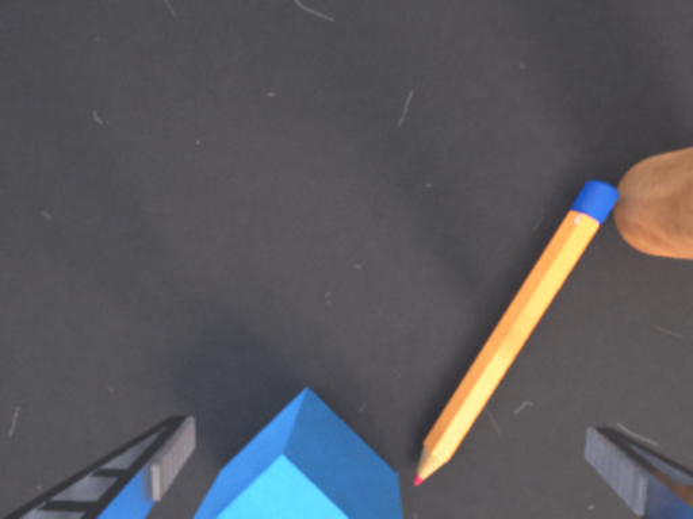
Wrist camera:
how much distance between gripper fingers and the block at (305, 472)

22 millimeters

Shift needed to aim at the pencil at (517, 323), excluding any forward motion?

41 millimeters to the right, then 23 millimeters up

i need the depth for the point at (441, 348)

144 millimeters

